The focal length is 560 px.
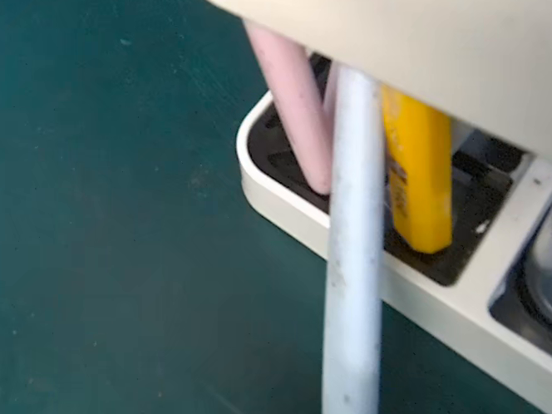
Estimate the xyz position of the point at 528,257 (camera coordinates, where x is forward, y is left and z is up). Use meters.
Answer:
(0.147, -0.057, -0.010)

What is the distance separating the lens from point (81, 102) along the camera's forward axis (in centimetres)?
20.0

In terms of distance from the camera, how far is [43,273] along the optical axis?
168 millimetres

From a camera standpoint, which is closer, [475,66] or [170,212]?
[475,66]

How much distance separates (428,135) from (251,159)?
2.20 inches

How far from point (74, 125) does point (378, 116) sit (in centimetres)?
12.6

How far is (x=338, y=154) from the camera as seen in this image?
11.3 cm

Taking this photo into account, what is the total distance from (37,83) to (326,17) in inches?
6.23

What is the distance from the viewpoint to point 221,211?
0.575ft

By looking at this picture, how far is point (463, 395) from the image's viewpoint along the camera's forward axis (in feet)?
0.494

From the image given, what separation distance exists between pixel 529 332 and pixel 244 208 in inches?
3.06

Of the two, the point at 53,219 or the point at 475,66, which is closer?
the point at 475,66

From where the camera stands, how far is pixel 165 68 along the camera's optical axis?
205mm

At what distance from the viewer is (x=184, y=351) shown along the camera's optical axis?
0.510ft

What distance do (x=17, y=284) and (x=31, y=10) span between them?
124mm

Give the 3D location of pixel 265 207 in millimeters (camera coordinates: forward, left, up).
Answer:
(167, 4, 1)

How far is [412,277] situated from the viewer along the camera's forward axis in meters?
0.146

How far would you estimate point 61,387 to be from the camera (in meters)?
0.152

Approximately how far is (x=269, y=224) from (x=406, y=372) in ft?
0.169

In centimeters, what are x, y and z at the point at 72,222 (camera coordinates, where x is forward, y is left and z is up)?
(17.6, 6.7, -0.4)
